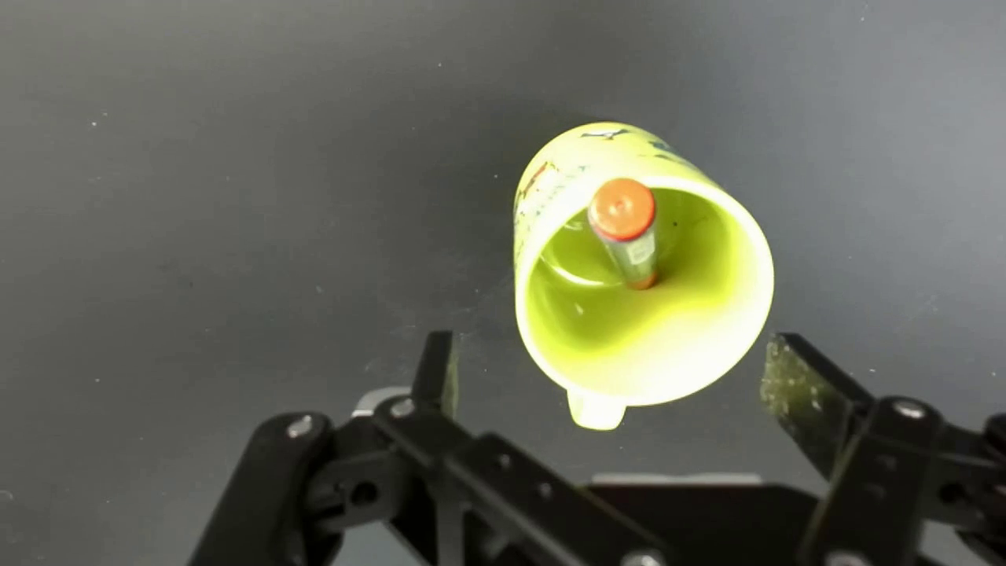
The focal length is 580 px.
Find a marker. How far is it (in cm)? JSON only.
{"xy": [623, 205], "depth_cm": 15.9}
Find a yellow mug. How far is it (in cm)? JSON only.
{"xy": [633, 347], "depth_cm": 24.5}
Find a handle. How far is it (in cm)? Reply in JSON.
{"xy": [599, 413], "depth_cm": 24.5}
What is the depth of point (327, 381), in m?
0.332
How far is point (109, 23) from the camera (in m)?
0.245
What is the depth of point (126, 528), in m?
0.386
